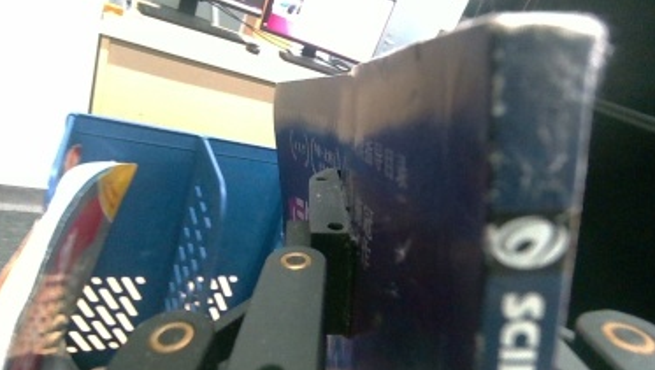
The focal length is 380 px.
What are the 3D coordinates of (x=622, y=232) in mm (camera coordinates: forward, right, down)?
(1267, 962, 154)

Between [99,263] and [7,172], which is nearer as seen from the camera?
[99,263]

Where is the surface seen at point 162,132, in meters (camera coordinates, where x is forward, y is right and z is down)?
(0.261, -0.115, -0.037)

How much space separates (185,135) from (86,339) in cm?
20.6

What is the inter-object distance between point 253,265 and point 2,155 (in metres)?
1.375

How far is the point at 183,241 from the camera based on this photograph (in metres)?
0.287

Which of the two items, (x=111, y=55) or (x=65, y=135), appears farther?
(x=111, y=55)

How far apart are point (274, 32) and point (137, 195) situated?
168.2 centimetres

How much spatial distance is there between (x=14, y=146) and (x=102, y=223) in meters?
1.343

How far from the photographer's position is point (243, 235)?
1.108ft

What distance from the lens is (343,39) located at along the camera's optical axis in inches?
75.54

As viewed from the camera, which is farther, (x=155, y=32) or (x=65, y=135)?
(x=155, y=32)

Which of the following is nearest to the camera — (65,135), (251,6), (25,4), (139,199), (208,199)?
(65,135)

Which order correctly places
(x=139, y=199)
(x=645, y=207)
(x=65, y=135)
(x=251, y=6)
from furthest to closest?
(x=251, y=6) → (x=645, y=207) → (x=139, y=199) → (x=65, y=135)

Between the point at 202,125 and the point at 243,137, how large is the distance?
177mm

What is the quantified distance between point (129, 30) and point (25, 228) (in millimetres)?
755

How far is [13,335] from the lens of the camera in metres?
0.109

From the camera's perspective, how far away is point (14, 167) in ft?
4.206

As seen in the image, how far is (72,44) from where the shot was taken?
3.789 ft

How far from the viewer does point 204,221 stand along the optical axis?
0.245m

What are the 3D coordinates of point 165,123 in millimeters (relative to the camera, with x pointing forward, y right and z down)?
(1434, -620, -236)

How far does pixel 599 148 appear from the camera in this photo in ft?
4.413

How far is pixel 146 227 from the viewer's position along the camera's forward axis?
29.3cm
